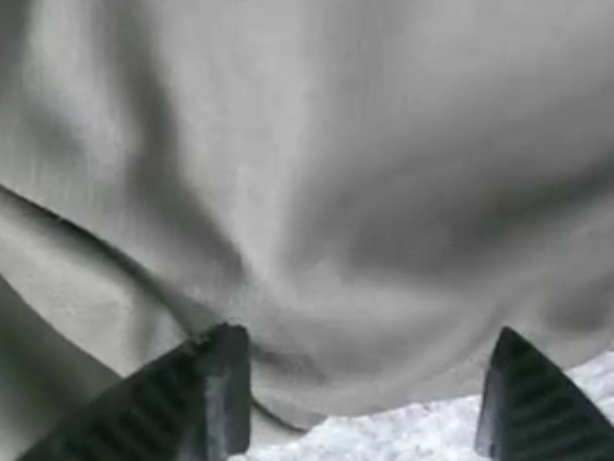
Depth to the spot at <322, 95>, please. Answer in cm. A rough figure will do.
12

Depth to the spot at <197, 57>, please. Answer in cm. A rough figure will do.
13

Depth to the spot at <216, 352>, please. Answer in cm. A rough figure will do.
13

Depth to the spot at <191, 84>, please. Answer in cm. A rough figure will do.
13

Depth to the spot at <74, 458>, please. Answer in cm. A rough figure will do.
10

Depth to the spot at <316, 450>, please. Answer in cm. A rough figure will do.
18

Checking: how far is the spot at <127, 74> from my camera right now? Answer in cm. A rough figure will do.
13

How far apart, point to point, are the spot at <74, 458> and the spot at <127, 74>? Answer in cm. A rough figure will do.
6

